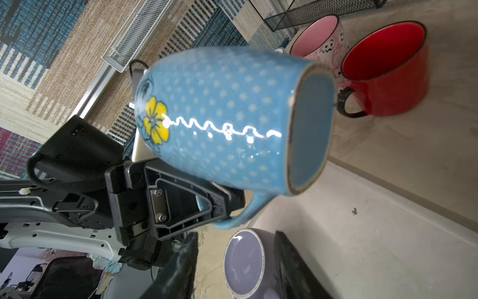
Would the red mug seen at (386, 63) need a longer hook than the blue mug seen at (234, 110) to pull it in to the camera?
Yes
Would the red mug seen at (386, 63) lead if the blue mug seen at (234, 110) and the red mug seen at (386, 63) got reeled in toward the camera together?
No
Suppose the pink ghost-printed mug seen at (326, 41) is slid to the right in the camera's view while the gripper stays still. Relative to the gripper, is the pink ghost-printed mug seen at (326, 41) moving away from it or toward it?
Away from it
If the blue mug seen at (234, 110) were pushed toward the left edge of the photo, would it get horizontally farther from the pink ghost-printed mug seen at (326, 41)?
Yes
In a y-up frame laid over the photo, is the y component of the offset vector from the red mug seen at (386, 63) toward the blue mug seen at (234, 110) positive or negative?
Negative
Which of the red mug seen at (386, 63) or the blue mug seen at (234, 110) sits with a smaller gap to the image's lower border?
The blue mug
